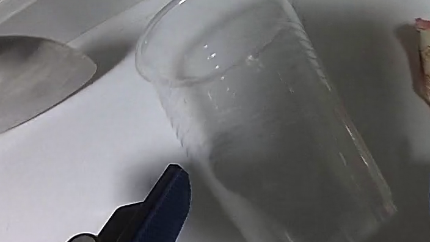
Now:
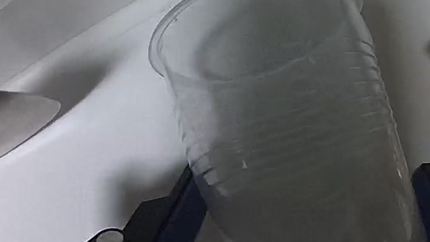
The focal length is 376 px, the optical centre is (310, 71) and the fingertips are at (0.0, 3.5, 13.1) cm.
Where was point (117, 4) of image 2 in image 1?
out of view
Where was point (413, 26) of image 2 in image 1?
[387, 14]
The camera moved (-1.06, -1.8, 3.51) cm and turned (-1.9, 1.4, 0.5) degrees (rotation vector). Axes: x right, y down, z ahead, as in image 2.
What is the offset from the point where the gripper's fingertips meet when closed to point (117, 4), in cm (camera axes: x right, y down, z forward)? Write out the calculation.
In image 1: out of view, so can't triangulate
Depth ≈ 15.1 cm
Right of the camera ≈ -8.7 cm
Down from the camera ≈ -3.0 cm
Offset = (right, down, depth) − fingertips = (-8.7, -3.0, 15.1) − (0.0, 3.5, 13.1) = (-8.7, -6.5, 2.0) cm
Between the fingers? no
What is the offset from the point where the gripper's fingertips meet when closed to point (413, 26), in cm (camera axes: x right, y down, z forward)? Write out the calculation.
In image 1: (387, 14)
Lens distortion: small
With the camera's turn undone = (387, 14) rotated by (1.9, -1.4, -0.5) degrees = (377, 1)
Parallax in x = 377 − 413 = -36 px
Pixels from centre = 377 − 310 = 67 px
Depth = (focal length × move right − pixels from centre × move ahead) / parallax = (376 × (-1.06) − 67 × 3.51) / (-36) = (-398.56 − 235.17) / (-36) = -633.73 / (-36) = 17.6 cm
Right of the camera ≈ 5.0 cm
Down from the camera ≈ -2.2 cm
Offset = (right, down, depth) − fingertips = (5.0, -2.2, 17.6) − (0.0, 3.5, 13.1) = (5.0, -5.7, 4.5) cm
Between the fingers? no
